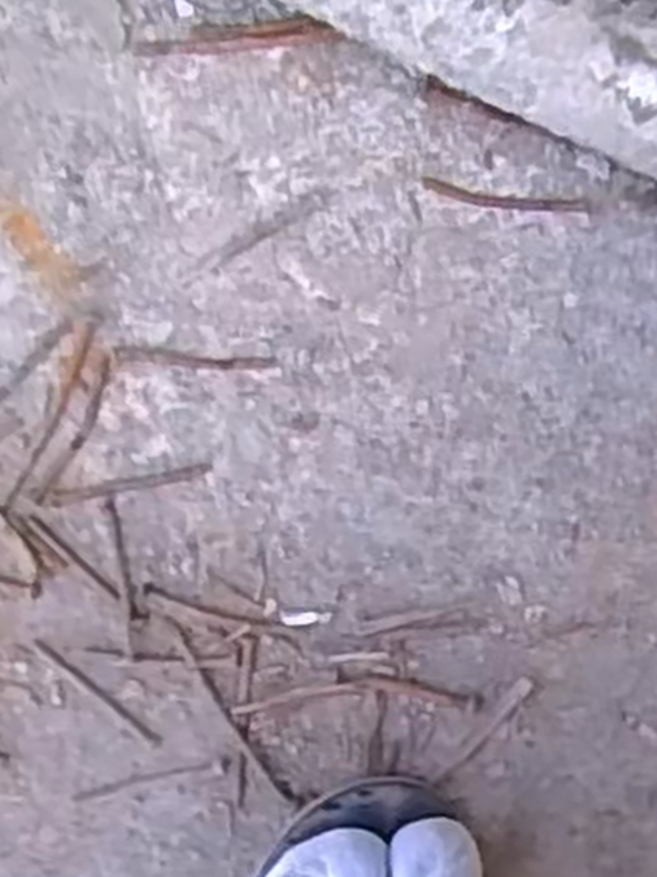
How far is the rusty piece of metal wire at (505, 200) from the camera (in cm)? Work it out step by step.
Edge pixels: (422, 185), (589, 209)
True span ≈ 7.1 cm
Apparent span = √((589 − 422)² + (209 − 185)²) = 169 px
Focal length ≈ 1210 px
Distance = focal length × true span ÷ apparent span = 1210 × 7.1 ÷ 169 = 50.8 cm
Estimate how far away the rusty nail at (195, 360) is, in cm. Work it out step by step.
Edge pixels: (113, 352), (276, 366)
True span ≈ 7.3 cm
Apparent span = √((276 − 113)² + (366 − 352)²) = 164 px
Distance = focal length × true span ÷ apparent span = 1210 × 7.3 ÷ 164 = 53.9 cm
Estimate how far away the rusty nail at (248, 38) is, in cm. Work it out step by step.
Edge pixels: (132, 50), (334, 29)
True span ≈ 9.0 cm
Apparent span = √((334 − 132)² + (50 − 29)²) = 203 px
Distance = focal length × true span ÷ apparent span = 1210 × 9.0 ÷ 203 = 53.6 cm
